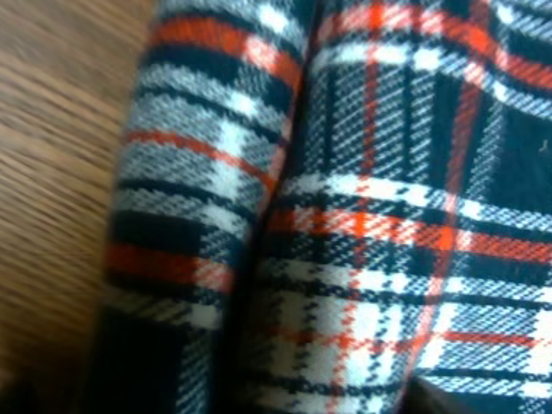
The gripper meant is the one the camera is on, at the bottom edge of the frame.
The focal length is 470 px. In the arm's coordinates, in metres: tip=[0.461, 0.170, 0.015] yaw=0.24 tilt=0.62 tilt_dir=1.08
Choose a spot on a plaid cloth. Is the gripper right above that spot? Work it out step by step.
Plaid cloth: pixel (517, 176)
Where the gripper would land: (219, 400)
Error right in the image ≈ 0.071 m
Error up in the image ≈ 0.047 m
Image right, in the arm's axes = (cos(yaw), sin(yaw)) = (cos(0.24), sin(0.24)) = (0.971, 0.238)
Image up, in the arm's axes = (-sin(yaw), cos(yaw)) = (-0.238, 0.971)
Move = error right × image right + error up × image up = 0.071 × (0.971, 0.238) + 0.047 × (-0.238, 0.971) = (0.058, 0.063) m
Goal = tip + move = (0.461, 0.170) + (0.058, 0.063) = (0.519, 0.233) m
Length of the move = √(0.058² + 0.063²) = 0.086 m
Lined up (within 0.02 m)? 0.086 ≥ 0.02, so no
